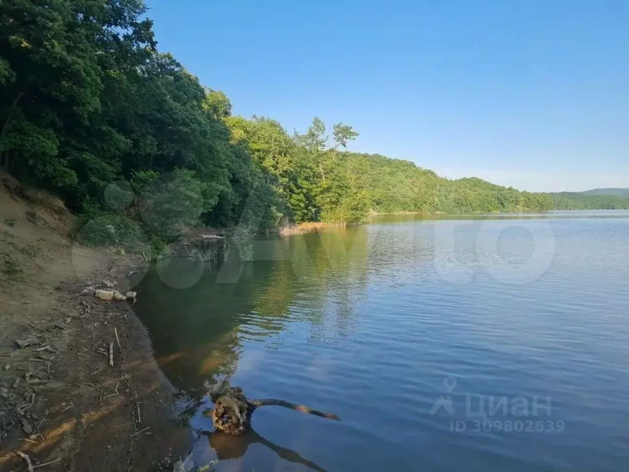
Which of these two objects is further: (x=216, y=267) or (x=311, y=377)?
(x=216, y=267)

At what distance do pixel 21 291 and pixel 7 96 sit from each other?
1228 centimetres

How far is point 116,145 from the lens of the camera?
910 inches

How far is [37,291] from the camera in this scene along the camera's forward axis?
433 inches

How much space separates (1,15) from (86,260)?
31.4ft

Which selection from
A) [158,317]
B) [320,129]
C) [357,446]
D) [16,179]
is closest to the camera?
[357,446]

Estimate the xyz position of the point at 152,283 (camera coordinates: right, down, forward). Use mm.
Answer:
(-7094, 2079, 17969)

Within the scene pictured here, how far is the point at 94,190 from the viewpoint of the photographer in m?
22.0

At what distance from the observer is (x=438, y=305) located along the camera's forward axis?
15.2 m

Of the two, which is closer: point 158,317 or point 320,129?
point 158,317

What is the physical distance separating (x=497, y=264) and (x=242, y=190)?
28.3m

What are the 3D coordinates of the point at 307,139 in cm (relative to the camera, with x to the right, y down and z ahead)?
(-131, -1788, 7656)

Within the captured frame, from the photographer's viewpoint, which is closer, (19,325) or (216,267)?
(19,325)

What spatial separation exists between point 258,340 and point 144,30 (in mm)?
19702

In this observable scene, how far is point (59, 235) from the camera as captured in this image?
1816 centimetres

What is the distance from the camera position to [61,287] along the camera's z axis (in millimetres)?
12031

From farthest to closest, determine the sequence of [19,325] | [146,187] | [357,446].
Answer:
[146,187] → [19,325] → [357,446]

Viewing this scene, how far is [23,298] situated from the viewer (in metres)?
10.0

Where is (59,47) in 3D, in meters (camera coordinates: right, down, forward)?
(-9.56, -7.09, 15.45)

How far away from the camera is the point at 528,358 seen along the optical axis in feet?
33.0

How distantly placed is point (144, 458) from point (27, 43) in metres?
16.2

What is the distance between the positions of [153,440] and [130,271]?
13.4 meters

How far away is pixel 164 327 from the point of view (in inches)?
474
